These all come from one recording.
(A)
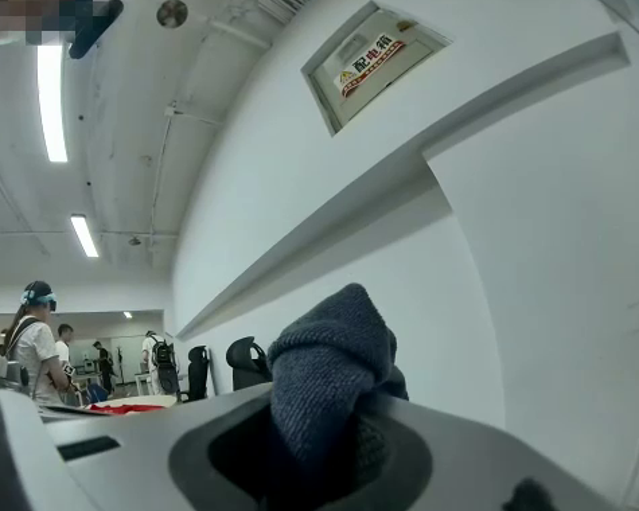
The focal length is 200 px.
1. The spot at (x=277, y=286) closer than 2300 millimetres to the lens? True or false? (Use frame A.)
True
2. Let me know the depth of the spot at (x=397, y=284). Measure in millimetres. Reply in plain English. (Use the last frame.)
It's about 607 millimetres away.
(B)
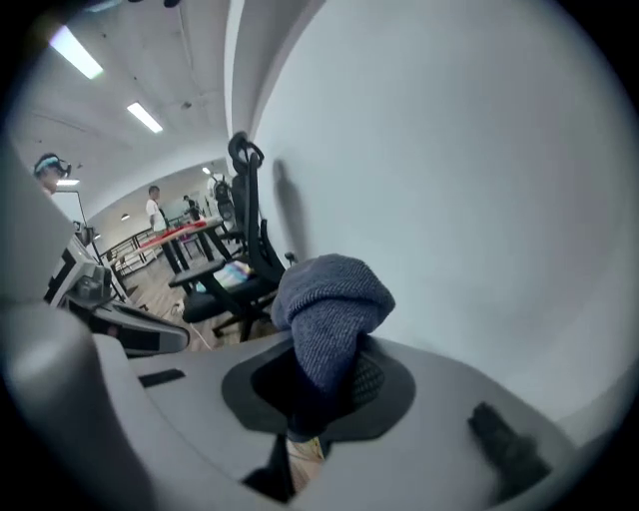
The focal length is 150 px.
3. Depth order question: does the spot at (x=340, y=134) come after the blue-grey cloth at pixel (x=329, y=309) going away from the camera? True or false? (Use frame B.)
True
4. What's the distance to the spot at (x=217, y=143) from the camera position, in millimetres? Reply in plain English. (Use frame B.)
2951 millimetres from the camera.
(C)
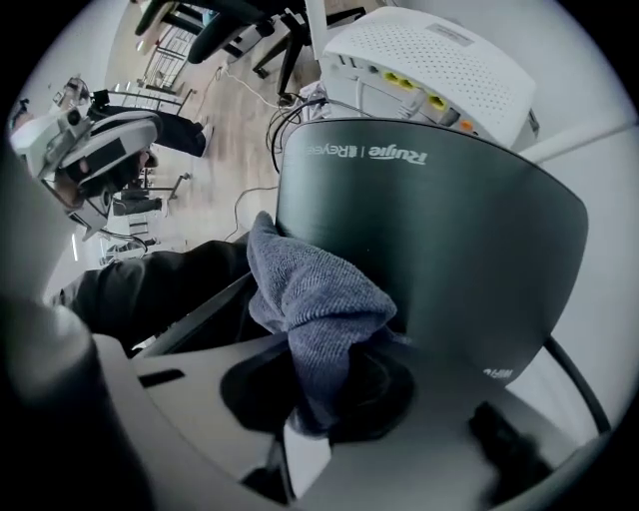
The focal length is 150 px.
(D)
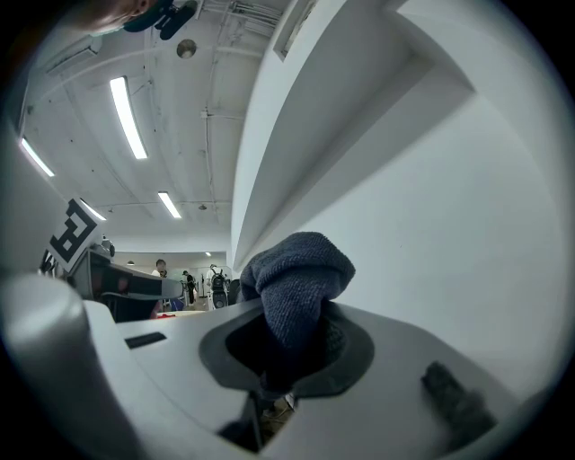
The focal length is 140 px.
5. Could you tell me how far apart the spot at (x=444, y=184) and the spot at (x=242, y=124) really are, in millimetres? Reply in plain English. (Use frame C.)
Roughly 1075 millimetres.
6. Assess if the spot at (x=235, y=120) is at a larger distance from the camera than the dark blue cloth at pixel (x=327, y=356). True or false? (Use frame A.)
True
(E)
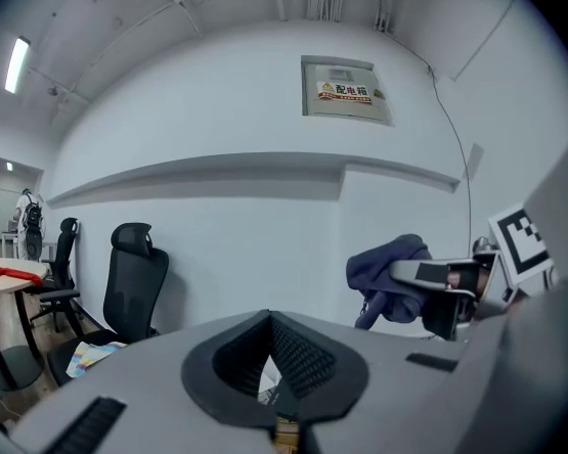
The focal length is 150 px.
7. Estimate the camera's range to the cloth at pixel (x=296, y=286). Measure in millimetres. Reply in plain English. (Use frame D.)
That's 71 millimetres.
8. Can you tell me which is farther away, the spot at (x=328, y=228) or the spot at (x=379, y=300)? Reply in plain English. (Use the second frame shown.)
The spot at (x=328, y=228).
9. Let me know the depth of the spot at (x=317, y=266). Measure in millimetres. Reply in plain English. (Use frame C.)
About 94 millimetres.
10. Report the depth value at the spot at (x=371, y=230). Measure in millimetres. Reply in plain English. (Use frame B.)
Roughly 340 millimetres.
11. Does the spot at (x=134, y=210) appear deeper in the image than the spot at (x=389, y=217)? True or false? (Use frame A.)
True
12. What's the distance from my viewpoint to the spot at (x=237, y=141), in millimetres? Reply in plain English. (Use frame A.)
1261 millimetres.
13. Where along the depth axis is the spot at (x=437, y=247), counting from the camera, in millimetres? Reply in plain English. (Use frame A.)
About 530 millimetres from the camera.
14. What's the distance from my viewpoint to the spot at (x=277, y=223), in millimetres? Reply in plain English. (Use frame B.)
About 1090 millimetres from the camera.
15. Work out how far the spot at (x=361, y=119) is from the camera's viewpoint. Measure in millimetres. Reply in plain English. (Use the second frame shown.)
Around 233 millimetres.
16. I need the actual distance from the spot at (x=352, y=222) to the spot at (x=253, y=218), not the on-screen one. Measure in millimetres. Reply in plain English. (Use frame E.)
Roughly 462 millimetres.
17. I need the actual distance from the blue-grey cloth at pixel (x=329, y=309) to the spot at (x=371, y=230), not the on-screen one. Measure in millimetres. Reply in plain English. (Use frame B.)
The distance is about 301 millimetres.
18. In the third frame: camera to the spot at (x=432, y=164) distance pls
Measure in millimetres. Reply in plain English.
The depth is 65 millimetres.
